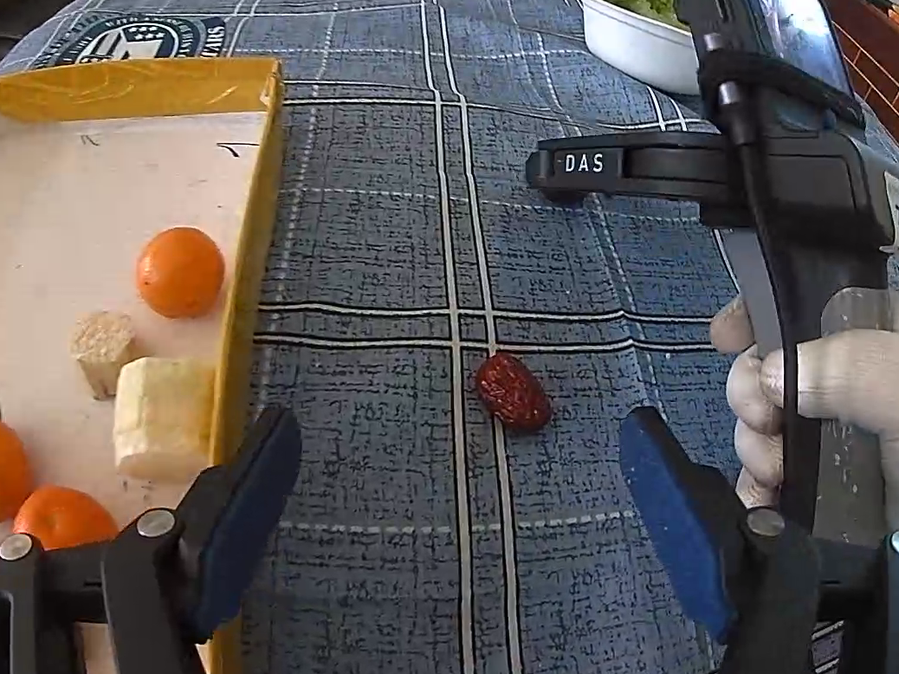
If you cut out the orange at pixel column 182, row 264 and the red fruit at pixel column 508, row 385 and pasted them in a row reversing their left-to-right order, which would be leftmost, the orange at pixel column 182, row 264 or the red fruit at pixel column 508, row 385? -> the red fruit
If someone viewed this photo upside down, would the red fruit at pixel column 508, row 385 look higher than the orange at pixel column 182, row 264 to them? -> yes
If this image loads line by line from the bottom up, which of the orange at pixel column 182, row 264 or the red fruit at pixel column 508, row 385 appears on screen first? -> the red fruit
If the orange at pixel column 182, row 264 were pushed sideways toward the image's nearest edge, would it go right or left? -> left
